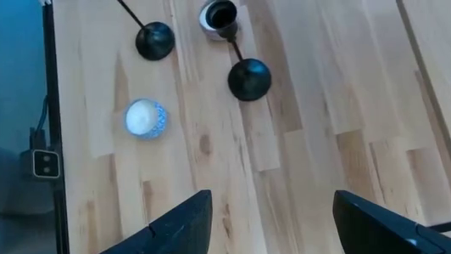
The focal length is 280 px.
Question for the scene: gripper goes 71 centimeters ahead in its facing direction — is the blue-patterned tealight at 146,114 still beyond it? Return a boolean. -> False
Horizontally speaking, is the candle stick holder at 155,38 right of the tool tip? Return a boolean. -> False
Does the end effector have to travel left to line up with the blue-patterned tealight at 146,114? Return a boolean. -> True
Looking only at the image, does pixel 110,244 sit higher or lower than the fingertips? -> Lower
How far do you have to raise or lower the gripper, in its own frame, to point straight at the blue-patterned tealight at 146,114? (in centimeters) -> Down: 3.5 centimeters
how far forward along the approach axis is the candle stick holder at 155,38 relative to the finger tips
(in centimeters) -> About 39.6 centimeters
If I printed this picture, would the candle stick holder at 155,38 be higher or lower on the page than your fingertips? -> Higher
